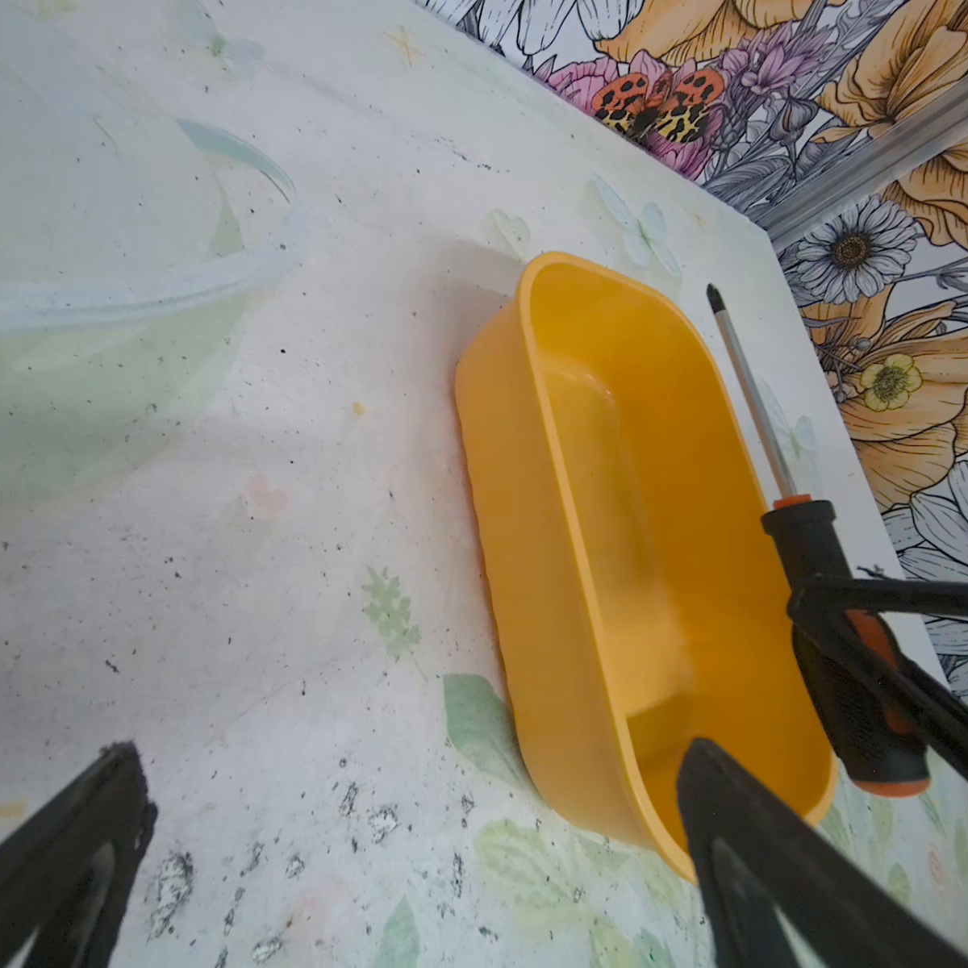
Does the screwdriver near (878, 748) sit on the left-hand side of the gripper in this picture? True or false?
false
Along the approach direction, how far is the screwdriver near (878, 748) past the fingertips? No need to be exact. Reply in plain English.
Looking down the gripper's axis, the fingertips are behind the screwdriver near (878, 748) by 6 centimeters.
